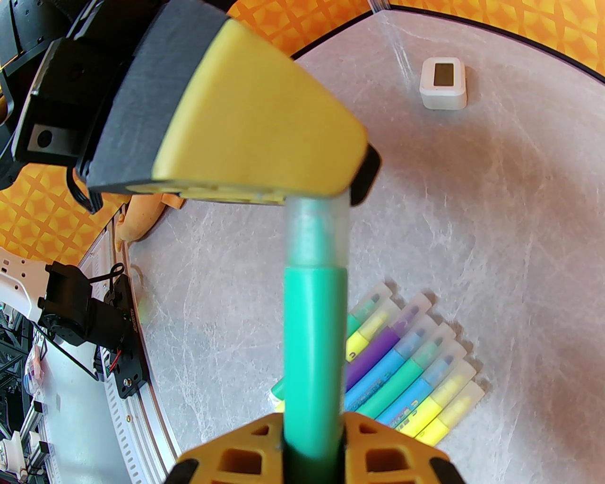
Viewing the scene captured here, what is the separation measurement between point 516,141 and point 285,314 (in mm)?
315

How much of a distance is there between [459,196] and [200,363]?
0.30 metres

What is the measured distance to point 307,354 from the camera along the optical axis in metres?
0.06

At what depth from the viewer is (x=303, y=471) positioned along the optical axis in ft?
0.21

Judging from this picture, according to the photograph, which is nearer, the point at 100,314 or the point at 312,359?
the point at 312,359

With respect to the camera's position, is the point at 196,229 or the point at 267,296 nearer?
the point at 267,296

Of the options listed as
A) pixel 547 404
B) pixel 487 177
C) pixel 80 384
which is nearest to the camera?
pixel 547 404

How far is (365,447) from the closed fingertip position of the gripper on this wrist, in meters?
0.03

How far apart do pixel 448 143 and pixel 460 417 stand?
25.6 cm

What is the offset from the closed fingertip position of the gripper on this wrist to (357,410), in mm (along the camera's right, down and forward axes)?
(35, 61, 120)

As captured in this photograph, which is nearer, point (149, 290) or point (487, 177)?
point (487, 177)

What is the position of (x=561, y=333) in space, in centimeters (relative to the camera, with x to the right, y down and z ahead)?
(19.0, 5.5, 17.0)

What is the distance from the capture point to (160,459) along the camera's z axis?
0.894ft

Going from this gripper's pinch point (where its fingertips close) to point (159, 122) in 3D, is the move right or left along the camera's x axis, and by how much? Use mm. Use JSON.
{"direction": "left", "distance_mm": 29}

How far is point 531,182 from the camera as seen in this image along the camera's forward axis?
0.746 feet

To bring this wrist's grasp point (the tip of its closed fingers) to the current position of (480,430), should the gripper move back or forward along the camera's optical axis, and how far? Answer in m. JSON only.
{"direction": "forward", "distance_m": 0.082}

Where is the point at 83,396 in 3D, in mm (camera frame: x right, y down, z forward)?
(-369, 226, 383)

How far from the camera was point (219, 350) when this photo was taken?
0.995ft

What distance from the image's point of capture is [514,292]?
0.663 feet

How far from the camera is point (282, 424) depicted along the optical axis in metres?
0.08

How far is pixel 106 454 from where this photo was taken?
30.8 centimetres

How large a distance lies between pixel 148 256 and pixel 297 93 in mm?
451

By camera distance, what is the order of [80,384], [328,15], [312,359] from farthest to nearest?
[328,15] > [80,384] > [312,359]

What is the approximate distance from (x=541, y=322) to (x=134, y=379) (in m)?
0.43

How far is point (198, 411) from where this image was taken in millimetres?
281

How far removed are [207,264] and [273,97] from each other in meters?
0.34

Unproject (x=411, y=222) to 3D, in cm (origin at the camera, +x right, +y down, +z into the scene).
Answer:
(9.4, -3.3, 27.0)
